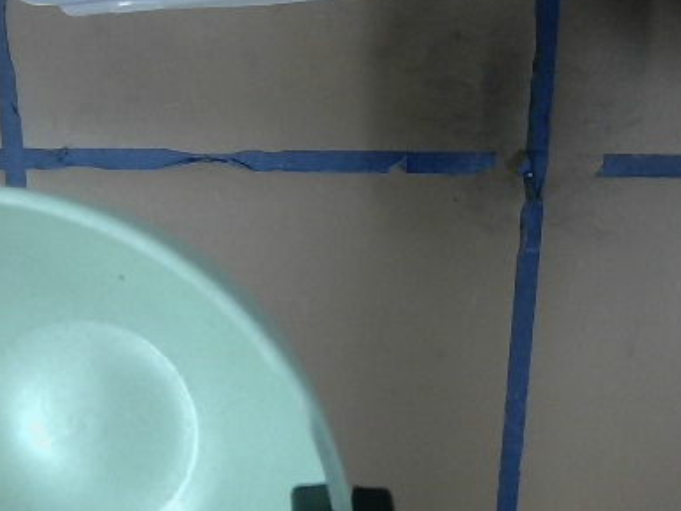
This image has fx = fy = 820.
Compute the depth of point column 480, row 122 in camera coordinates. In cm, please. Roughly 36.0cm.
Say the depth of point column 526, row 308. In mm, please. 384mm or so.
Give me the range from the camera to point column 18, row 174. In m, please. Around 0.369m.
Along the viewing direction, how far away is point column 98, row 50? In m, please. Estimated at 0.353m.
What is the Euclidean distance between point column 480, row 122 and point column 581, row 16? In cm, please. Somewhere around 5.9cm.
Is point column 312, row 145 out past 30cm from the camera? yep
